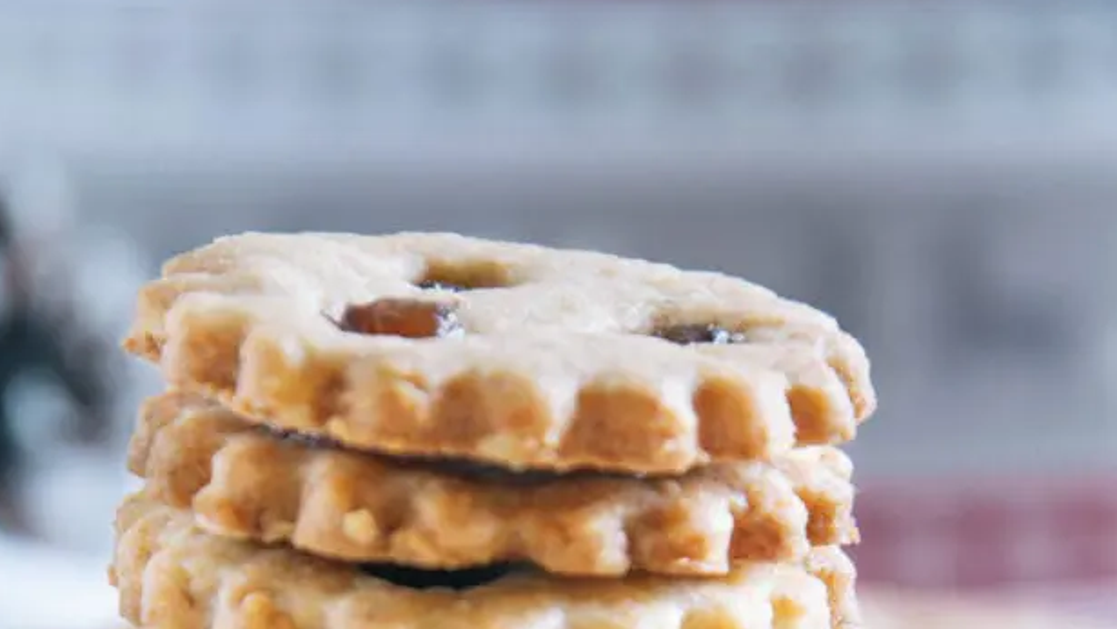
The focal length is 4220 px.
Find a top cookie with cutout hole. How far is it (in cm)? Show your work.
Location: (502, 349)
Endpoints: (138, 315), (870, 388)
Size in pixels = √((870 − 138)² + (388 − 315)²) = 736 px
True size ≈ 5.3 cm
Distance from the camera = focal length × true size ÷ size in pixels = 4220 × 5.3 ÷ 736 = 30.4 cm
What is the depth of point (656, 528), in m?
0.301
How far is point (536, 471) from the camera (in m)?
0.303
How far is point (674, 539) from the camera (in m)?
0.301
